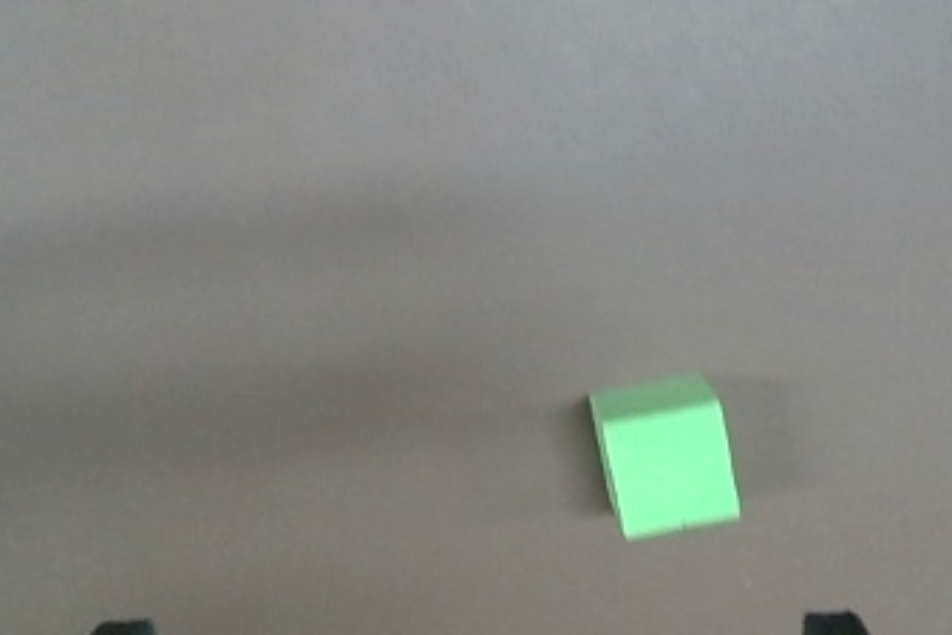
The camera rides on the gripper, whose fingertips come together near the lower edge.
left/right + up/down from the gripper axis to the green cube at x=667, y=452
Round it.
Right by 7 cm, down by 9 cm
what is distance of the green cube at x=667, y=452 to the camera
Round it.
54 cm
